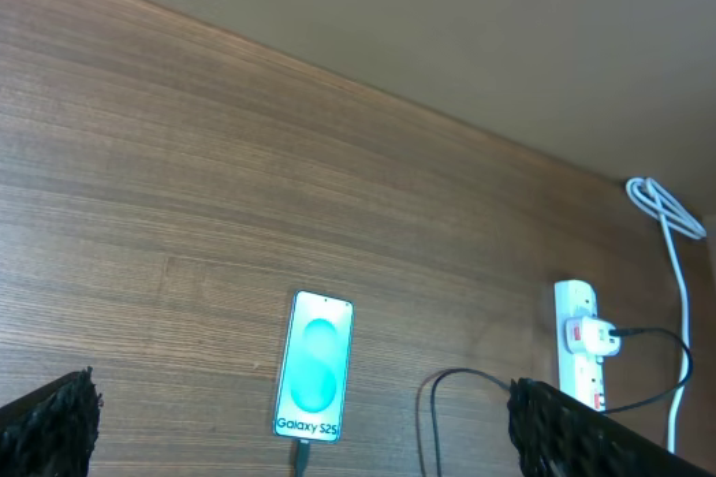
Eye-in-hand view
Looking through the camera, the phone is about 450 mm away.
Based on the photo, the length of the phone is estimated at 144 mm.
